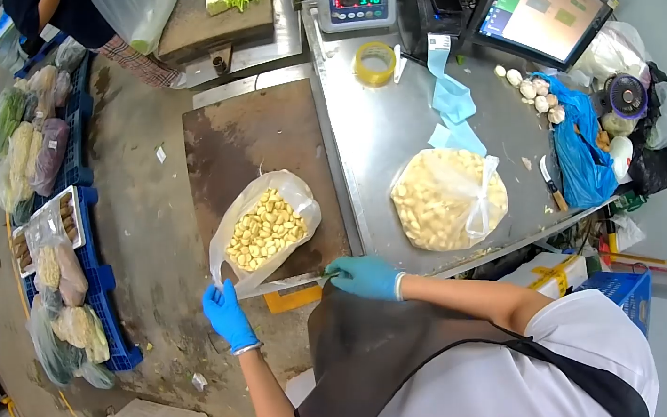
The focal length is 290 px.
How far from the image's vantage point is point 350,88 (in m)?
0.656

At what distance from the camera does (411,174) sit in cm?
60.3

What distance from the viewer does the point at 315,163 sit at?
0.883m

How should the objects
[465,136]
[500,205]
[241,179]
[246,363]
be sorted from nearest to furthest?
[246,363], [500,205], [465,136], [241,179]

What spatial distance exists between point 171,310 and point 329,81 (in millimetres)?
1442

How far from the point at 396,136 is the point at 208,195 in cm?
59.8

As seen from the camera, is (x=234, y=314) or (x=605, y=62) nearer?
(x=234, y=314)

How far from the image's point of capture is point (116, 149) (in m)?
1.412

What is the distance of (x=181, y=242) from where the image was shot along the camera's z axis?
1.409 m

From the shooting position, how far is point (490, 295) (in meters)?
0.398

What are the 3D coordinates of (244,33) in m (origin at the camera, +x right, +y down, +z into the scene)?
(-0.361, -0.658, 0.923)

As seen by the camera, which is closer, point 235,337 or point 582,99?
point 235,337

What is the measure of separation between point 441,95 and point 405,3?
275mm

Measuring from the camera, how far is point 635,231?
119.0 centimetres

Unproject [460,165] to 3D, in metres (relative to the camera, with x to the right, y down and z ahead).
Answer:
(0.286, -0.100, 0.606)

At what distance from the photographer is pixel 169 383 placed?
1332 mm

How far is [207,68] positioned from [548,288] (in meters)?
1.553

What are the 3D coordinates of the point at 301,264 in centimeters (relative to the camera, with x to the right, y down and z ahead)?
(-10.0, 16.8, 86.1)

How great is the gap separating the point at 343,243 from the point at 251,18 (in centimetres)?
86.8

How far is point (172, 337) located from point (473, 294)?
1631 mm

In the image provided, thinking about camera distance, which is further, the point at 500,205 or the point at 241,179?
the point at 241,179

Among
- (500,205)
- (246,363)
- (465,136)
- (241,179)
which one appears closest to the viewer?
(246,363)

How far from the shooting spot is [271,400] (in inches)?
15.28
